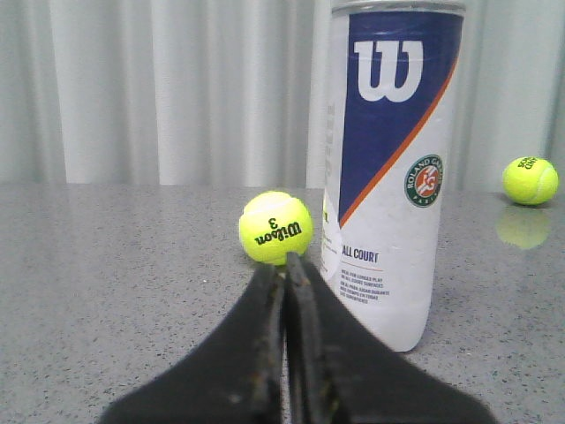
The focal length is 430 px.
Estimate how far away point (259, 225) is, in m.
0.377
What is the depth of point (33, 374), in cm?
25.7
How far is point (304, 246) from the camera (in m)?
0.391
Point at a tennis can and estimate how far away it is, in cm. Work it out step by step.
Position in the image: (388, 169)
Endpoints: (326, 170), (443, 177)
Apparent size = √((443 - 326)² + (177 - 170)²) = 117 px
True size ≈ 6.8 cm
Distance = focal length × true size / apparent size = 430 × 6.8 / 117 = 25.0 cm
